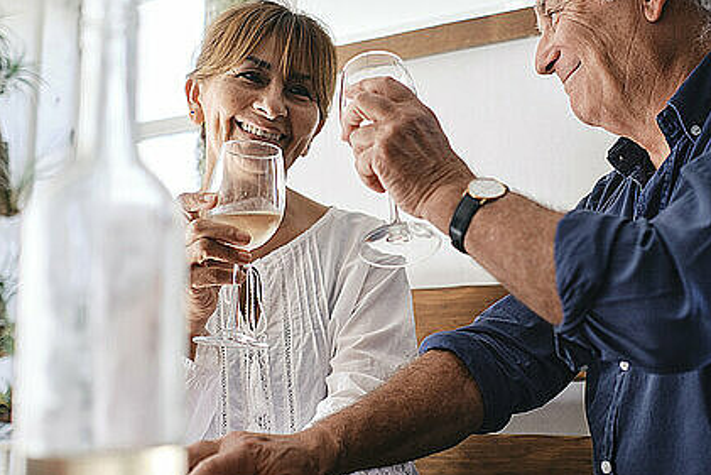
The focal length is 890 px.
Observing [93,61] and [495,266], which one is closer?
[93,61]

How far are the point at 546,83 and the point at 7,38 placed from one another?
2891 mm

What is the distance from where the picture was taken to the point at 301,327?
162 cm

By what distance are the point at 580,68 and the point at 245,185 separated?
21.2 inches

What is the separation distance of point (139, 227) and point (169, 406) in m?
0.07

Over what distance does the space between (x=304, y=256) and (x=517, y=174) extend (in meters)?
0.48

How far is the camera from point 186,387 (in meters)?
1.52

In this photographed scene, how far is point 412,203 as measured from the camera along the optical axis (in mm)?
1001

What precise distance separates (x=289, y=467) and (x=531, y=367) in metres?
0.51

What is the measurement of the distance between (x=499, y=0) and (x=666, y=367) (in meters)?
1.20

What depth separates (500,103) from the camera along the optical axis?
1.87 m

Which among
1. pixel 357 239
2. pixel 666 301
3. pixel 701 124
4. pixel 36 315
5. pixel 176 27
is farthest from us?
pixel 176 27

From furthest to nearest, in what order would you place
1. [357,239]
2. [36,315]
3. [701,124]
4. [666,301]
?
[357,239] → [701,124] → [666,301] → [36,315]

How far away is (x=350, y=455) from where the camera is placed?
3.64 feet

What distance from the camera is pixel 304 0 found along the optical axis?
222 cm

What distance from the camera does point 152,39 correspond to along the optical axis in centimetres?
365

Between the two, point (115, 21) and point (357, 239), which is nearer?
point (115, 21)

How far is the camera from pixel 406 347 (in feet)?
4.98

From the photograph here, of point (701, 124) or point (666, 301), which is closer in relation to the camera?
point (666, 301)

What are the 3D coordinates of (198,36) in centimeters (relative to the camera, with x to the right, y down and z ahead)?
(-62, -80, 356)

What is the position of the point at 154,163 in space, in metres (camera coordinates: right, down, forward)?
(-0.77, -0.29, 3.45)

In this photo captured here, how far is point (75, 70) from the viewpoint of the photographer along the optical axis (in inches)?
162

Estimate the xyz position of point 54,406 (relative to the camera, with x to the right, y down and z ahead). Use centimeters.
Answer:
(-12, 7, 36)
